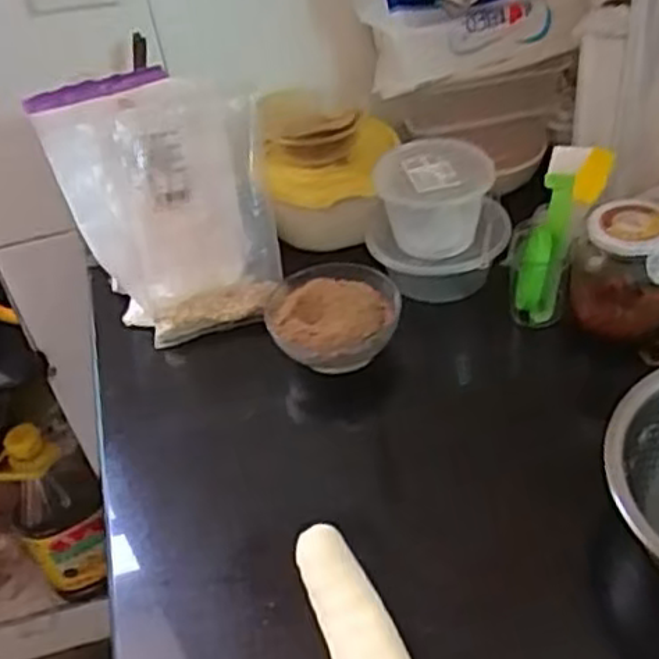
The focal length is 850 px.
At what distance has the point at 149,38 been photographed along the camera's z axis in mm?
872

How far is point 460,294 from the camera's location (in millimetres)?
830

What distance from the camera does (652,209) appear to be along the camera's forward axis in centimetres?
70.7

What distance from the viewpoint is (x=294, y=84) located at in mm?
990

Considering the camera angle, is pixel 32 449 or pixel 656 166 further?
pixel 32 449

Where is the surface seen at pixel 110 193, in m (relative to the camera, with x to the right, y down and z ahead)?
(-0.198, -0.121, 0.803)

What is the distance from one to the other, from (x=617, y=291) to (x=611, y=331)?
4.5cm

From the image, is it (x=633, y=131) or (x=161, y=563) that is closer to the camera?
(x=161, y=563)

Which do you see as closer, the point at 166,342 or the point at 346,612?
the point at 346,612

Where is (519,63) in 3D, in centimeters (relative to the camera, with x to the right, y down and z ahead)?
(19.1, -26.4, 87.9)

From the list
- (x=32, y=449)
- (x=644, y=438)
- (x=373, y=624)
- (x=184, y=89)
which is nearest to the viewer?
(x=373, y=624)

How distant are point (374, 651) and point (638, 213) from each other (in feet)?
1.383

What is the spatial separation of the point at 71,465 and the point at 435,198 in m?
0.875

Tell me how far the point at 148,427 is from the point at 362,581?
0.906 feet

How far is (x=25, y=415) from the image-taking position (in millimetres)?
1410

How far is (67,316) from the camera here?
42.23 inches

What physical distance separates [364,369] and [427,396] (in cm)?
6.6

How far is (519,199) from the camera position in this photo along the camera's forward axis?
3.066 feet

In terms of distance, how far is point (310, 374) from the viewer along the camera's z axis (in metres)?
0.781

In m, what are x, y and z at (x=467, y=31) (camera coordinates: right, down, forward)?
(0.133, -0.282, 0.843)

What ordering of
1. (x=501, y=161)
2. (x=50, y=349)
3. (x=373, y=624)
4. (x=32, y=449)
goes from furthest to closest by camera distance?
1. (x=32, y=449)
2. (x=50, y=349)
3. (x=501, y=161)
4. (x=373, y=624)

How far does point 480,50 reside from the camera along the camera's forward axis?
0.862m

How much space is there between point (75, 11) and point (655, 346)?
63.5cm
